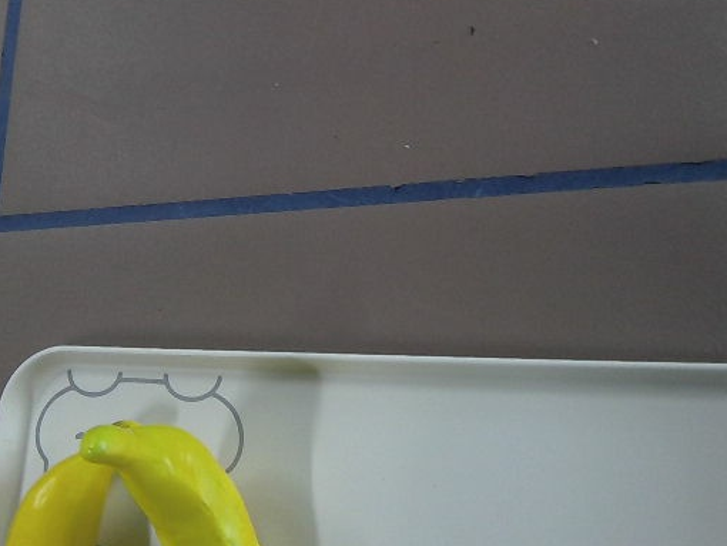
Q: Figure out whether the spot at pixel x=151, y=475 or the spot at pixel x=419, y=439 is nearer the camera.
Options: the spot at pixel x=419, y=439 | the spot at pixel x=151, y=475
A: the spot at pixel x=151, y=475
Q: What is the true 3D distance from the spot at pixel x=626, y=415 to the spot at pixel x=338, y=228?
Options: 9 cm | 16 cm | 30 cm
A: 16 cm
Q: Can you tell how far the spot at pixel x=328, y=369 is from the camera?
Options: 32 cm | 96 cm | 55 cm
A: 32 cm
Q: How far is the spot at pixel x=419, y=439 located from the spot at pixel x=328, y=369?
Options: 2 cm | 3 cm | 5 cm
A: 5 cm
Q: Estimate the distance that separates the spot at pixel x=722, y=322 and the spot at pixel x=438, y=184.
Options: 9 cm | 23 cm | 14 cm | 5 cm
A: 14 cm
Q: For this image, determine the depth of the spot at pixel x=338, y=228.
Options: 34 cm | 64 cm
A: 34 cm
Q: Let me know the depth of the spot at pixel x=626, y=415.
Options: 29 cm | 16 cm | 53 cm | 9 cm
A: 29 cm
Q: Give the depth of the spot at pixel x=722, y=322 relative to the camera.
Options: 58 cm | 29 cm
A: 29 cm
